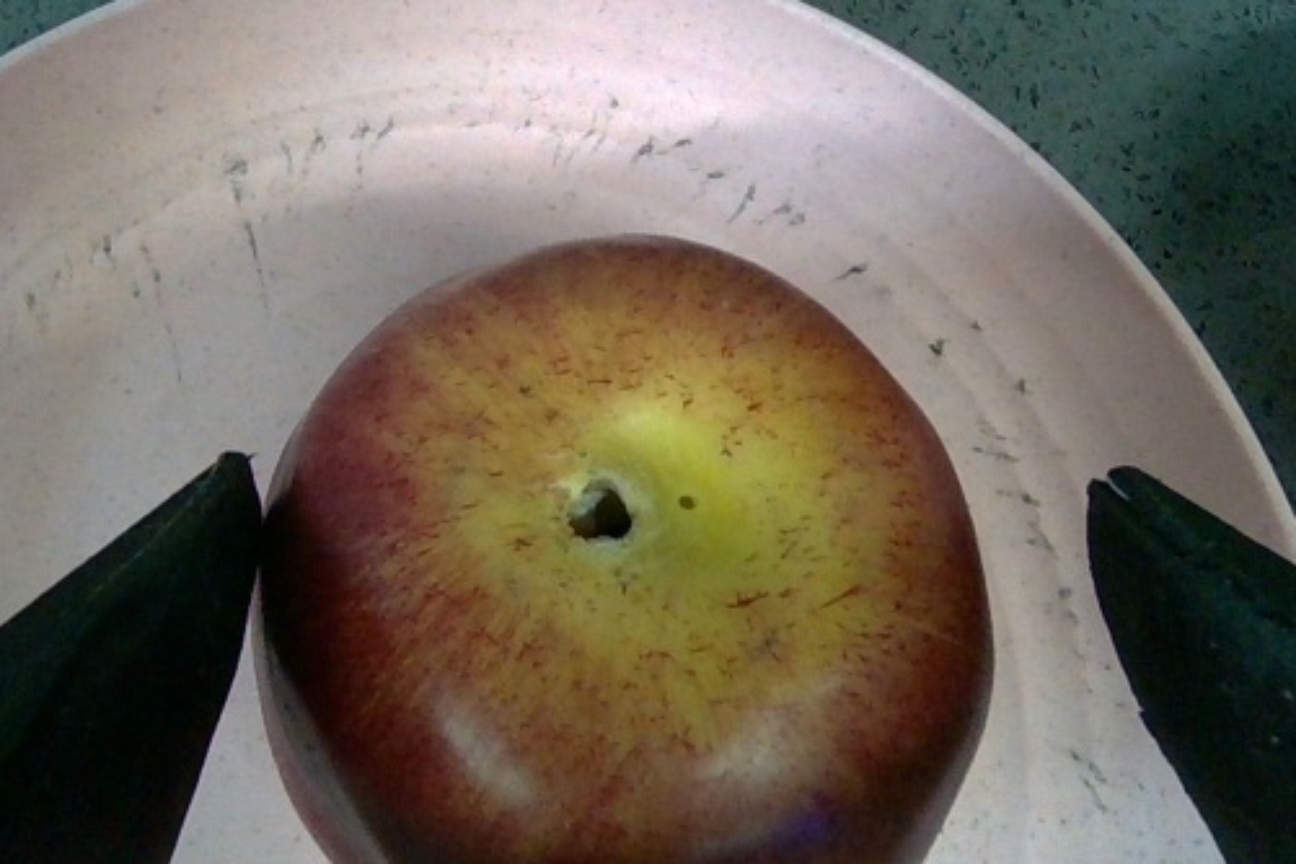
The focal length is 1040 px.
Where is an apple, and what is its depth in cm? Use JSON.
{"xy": [619, 604], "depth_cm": 8.3}
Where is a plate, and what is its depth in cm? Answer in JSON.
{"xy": [91, 278], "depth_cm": 16.3}
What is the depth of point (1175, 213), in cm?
18.9
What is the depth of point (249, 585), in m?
0.097
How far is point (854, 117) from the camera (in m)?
0.168
